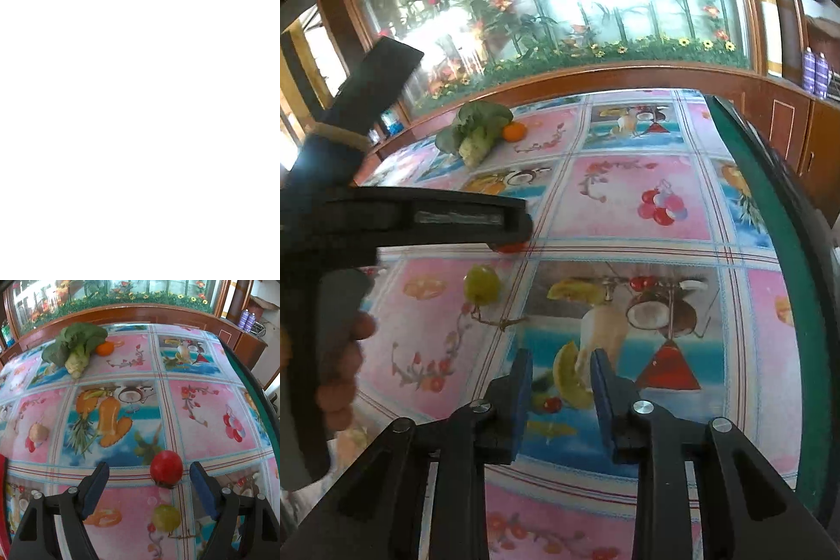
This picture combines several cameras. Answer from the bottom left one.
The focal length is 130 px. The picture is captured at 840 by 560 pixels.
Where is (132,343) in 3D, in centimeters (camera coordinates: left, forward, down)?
(1.8, 24.7, -16.3)

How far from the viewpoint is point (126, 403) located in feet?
0.562

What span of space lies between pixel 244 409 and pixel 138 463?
0.191 meters

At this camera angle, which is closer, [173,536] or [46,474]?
[173,536]

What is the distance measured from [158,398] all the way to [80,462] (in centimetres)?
12.6

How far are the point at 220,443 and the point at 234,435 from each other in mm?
30

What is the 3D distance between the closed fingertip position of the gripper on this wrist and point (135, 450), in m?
0.020

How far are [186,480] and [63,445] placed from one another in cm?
14.7

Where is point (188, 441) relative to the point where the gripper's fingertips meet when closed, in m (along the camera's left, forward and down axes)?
(-0.047, 0.016, -0.018)

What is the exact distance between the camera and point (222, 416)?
163 mm

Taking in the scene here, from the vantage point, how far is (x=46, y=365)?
0.232m

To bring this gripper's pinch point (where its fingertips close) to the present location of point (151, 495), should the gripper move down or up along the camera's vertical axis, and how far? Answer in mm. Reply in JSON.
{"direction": "down", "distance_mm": 30}

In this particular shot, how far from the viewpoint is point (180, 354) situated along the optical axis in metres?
0.238

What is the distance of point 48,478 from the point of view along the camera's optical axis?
11.7cm

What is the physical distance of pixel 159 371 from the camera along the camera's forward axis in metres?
0.206

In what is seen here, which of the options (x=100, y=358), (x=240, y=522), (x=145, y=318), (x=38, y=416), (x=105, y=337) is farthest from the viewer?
(x=145, y=318)

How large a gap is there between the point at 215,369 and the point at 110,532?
1.010 ft

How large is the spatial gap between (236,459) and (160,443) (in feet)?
0.339

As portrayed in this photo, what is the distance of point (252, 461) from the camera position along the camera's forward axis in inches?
4.95

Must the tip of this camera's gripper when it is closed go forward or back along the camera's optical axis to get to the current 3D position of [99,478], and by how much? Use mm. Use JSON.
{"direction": "back", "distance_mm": 39}

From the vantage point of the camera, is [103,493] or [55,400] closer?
[103,493]

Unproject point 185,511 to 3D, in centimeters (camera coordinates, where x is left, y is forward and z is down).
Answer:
(-4.4, 10.3, 9.1)

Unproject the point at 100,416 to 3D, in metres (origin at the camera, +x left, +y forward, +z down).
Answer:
(0.049, 0.160, -0.004)

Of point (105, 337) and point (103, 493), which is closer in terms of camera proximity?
point (103, 493)

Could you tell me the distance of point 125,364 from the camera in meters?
0.218

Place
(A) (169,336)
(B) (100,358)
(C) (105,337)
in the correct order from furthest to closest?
(A) (169,336)
(B) (100,358)
(C) (105,337)

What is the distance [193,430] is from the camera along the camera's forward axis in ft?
0.495
